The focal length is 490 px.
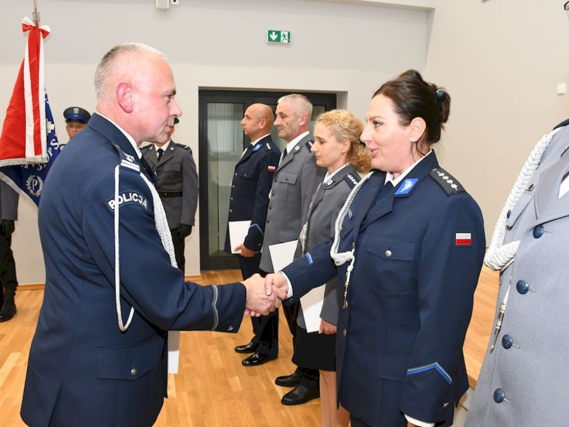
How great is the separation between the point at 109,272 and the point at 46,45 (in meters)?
4.55

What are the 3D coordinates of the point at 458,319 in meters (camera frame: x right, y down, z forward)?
(0.50, 0.30, 1.40)

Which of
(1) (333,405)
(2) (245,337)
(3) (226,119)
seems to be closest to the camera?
(1) (333,405)

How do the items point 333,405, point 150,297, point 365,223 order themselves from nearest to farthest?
point 150,297, point 365,223, point 333,405

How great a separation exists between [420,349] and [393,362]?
5.0 inches

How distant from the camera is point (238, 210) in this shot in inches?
155

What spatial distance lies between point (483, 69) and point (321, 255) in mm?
3837

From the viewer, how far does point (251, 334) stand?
4144 millimetres

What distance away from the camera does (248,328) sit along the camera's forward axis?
14.0ft

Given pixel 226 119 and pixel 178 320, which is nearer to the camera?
pixel 178 320

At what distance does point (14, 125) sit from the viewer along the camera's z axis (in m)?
3.59

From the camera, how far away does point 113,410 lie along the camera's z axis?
4.56 feet

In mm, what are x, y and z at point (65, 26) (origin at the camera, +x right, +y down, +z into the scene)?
(-2215, -1893, 5031)

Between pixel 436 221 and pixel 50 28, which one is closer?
pixel 436 221

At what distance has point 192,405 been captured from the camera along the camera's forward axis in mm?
2925

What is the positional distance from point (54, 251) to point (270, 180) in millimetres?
2377

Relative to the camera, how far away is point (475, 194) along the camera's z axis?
16.7ft

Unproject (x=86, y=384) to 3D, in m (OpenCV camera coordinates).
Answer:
(-0.54, 0.47, 1.36)

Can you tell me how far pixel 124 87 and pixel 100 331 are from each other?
2.31 ft

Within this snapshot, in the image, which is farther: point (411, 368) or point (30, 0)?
point (30, 0)

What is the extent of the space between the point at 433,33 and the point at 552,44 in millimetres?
1903

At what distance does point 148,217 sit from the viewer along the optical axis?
4.44ft

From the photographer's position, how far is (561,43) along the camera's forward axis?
13.2 ft
